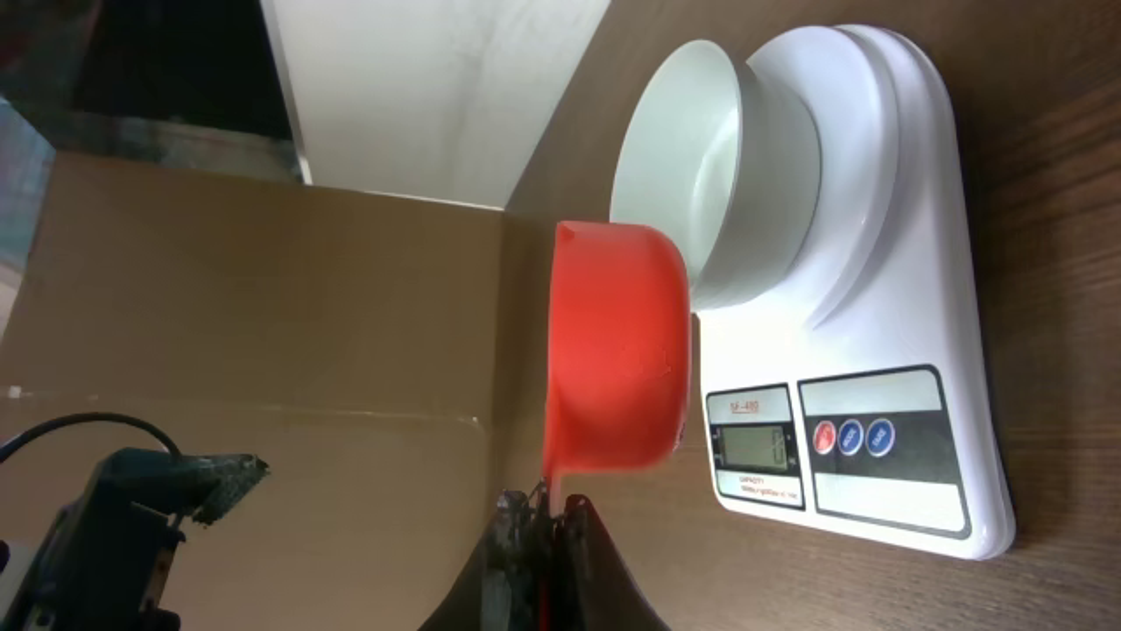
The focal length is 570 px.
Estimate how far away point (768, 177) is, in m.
0.204
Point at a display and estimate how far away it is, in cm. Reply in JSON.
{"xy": [754, 446], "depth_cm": 27.8}
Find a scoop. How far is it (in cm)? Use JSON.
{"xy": [617, 395], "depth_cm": 10.4}
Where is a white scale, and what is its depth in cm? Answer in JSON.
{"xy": [853, 454], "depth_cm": 22.0}
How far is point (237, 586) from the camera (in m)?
0.849
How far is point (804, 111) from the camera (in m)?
0.228
